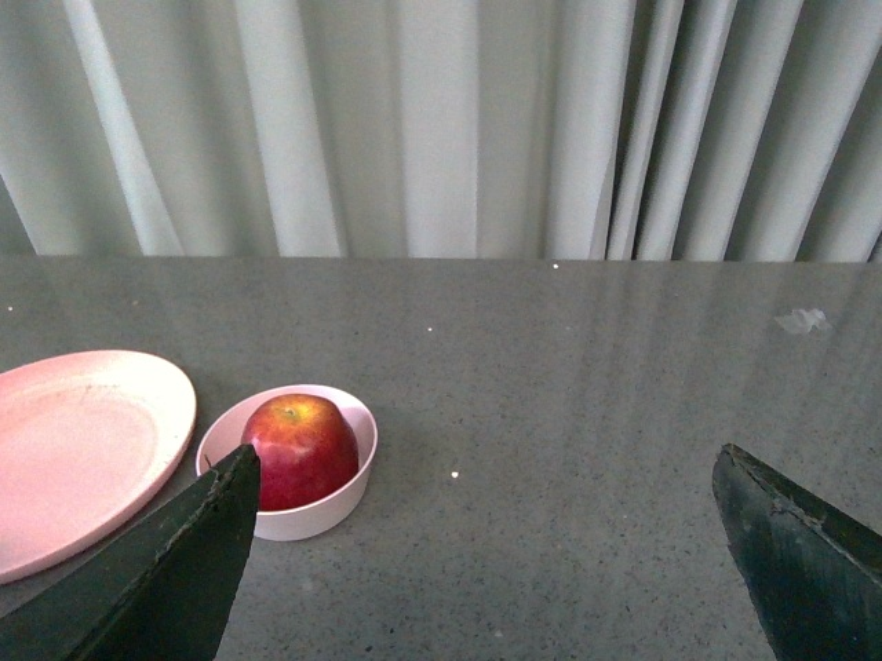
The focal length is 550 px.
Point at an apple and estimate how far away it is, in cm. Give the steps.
Location: (301, 437)
Edges: (286, 394), (314, 499)
Size in the image = √((314 - 286)² + (499 - 394)²) = 109 px
Physical size ≈ 7.2 cm
Distance = focal length · physical size / size in the image = 550 · 7.2 / 109 = 36.3 cm
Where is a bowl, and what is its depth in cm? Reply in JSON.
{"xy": [305, 522], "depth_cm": 34.6}
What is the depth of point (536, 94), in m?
0.617
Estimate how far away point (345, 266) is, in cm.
72.7
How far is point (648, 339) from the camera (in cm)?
56.2
